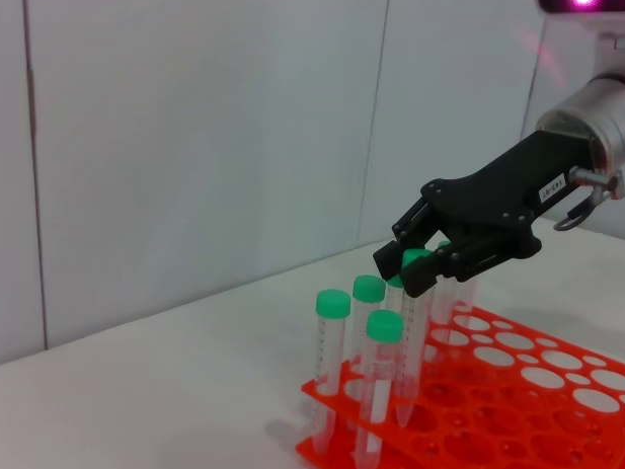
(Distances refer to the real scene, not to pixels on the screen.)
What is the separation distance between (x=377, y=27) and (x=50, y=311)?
0.438 meters

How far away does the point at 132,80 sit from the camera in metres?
0.491

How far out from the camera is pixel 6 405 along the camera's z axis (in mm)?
427

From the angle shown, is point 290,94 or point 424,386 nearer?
point 424,386

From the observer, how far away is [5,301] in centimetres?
47.1

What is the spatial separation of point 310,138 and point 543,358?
31.9 cm

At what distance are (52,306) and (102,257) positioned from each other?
2.16 inches

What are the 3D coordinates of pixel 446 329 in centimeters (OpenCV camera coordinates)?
(10.5, 7.5, 48.6)

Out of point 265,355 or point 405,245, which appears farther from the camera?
point 265,355

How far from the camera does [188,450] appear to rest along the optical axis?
0.404 metres

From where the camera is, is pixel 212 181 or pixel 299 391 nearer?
pixel 299 391

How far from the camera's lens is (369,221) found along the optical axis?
30.36 inches

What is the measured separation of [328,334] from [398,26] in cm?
44.8

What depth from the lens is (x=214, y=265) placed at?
2.001 ft

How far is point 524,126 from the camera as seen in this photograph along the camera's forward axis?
983mm

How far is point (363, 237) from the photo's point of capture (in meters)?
0.773

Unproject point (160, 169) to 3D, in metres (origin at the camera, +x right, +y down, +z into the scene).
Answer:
(-0.131, -0.056, 0.534)
